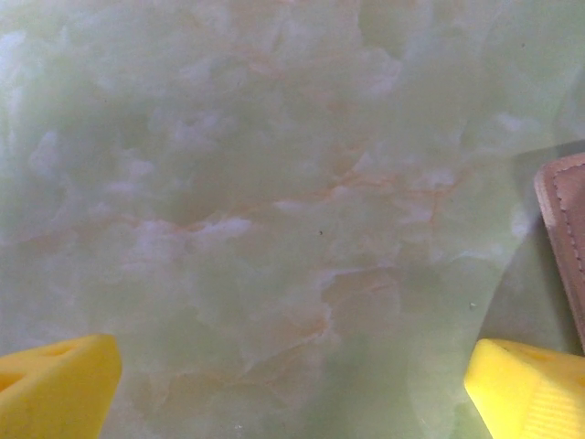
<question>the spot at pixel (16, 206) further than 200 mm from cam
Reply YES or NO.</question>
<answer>NO</answer>
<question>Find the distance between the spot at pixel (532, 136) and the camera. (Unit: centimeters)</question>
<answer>9.4 cm</answer>
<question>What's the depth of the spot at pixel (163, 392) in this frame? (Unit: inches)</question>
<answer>4.1 in</answer>
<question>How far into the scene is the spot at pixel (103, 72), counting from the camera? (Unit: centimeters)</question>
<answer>11.4 cm</answer>
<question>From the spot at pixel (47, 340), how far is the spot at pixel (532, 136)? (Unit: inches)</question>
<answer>6.0 in</answer>
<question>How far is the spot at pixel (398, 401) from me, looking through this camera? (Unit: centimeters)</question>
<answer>9.4 cm</answer>
